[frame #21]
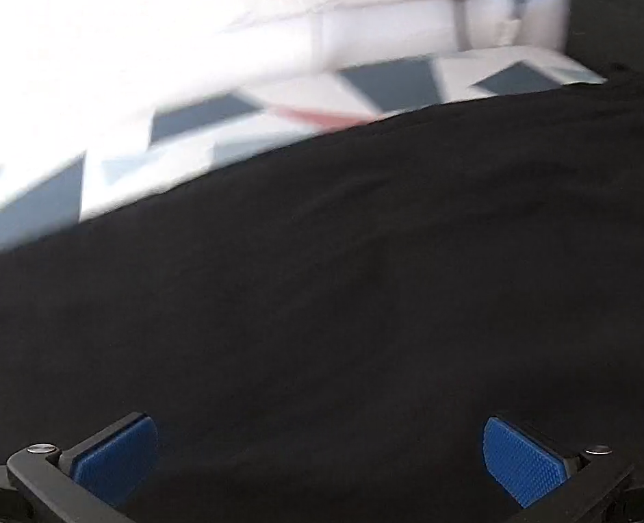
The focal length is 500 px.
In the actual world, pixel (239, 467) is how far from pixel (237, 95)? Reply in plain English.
Pixel (239, 467) and pixel (237, 95) are 370 millimetres apart.

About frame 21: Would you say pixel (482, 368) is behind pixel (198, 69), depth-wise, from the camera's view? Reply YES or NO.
NO.

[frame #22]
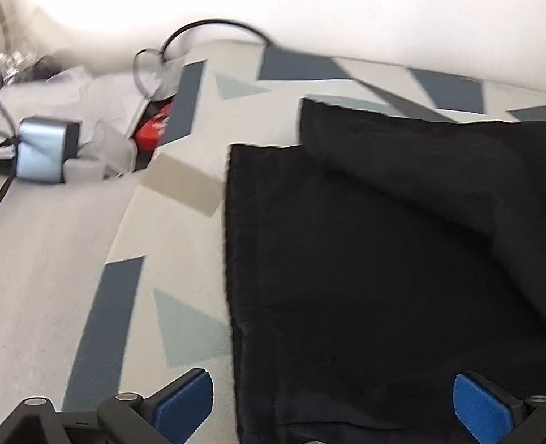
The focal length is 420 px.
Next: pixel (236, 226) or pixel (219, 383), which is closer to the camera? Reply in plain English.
Checking pixel (236, 226) against pixel (219, 383), the one with less depth is pixel (219, 383).

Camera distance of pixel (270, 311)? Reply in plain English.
The camera sees pixel (270, 311) at a depth of 235 millimetres.

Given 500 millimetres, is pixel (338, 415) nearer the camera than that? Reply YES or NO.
YES.

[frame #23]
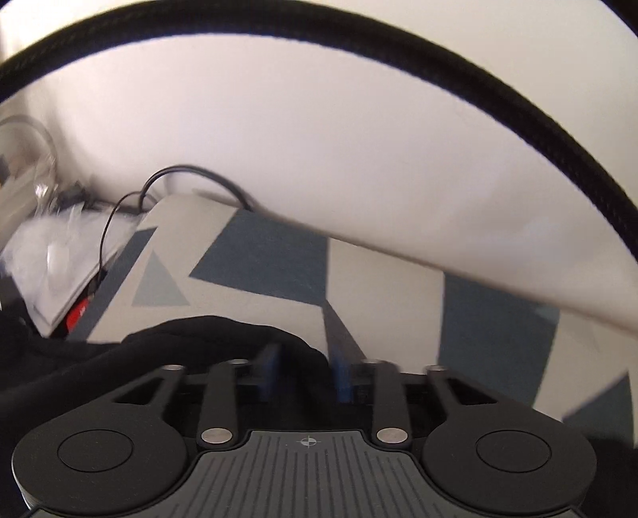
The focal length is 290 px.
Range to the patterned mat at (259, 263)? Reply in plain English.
The distance between the lens and the patterned mat at (259, 263) is 194 millimetres.

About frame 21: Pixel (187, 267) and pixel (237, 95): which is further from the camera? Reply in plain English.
Of pixel (187, 267) and pixel (237, 95), the camera is farther from pixel (237, 95).

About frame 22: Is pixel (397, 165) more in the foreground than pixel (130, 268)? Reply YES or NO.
NO.

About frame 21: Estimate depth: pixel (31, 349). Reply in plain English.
Measured from the camera, pixel (31, 349) is 220 millimetres away.

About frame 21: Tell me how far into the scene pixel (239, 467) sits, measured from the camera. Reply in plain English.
The scene depth at pixel (239, 467) is 177 millimetres.

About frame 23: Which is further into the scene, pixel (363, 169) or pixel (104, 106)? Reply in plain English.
Between pixel (104, 106) and pixel (363, 169), the one that lies farther from the camera is pixel (104, 106).

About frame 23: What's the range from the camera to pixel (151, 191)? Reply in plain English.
As far as I can tell, pixel (151, 191) is 255 millimetres from the camera.

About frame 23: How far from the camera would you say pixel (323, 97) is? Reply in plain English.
Pixel (323, 97) lies at roughly 142 millimetres from the camera.

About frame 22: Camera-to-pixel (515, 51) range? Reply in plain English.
The distance from the camera to pixel (515, 51) is 501 millimetres.

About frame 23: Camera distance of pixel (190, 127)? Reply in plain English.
Looking through the camera, pixel (190, 127) is about 189 millimetres away.

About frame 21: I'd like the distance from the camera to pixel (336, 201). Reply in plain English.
In camera coordinates, pixel (336, 201) has a depth of 281 millimetres.

